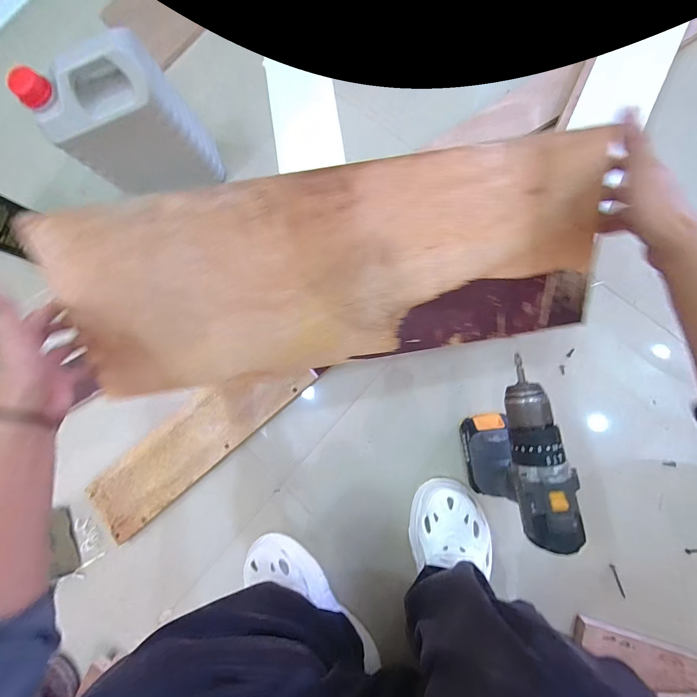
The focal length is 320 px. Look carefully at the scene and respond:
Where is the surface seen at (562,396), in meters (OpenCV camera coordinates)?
(0.345, 0.077, 0.517)

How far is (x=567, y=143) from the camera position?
1.069 feet

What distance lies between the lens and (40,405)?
0.929ft

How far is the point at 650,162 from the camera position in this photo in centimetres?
26.5

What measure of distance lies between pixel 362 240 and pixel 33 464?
36.6 centimetres

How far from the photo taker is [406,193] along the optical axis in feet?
1.09

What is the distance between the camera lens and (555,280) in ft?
1.27

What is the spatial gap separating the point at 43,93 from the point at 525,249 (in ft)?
2.09

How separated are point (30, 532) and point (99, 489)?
1.185ft

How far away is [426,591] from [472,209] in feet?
1.24

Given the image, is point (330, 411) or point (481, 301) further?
point (330, 411)

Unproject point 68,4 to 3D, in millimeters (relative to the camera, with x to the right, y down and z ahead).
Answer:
(-656, -805, 751)

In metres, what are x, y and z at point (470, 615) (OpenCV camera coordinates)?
(0.099, 0.218, 0.262)

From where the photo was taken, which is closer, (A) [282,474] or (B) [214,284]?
(B) [214,284]

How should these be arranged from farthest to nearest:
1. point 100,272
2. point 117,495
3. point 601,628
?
point 117,495, point 601,628, point 100,272

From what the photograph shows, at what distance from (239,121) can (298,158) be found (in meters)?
0.13

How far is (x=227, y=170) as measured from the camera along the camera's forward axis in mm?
604

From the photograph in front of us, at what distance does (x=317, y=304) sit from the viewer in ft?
1.25

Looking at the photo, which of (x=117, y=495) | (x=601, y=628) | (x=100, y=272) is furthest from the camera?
(x=117, y=495)

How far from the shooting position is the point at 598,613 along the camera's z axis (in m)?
0.47

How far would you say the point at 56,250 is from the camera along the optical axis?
335mm

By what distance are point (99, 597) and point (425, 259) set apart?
796 millimetres

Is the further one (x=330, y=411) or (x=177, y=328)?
(x=330, y=411)
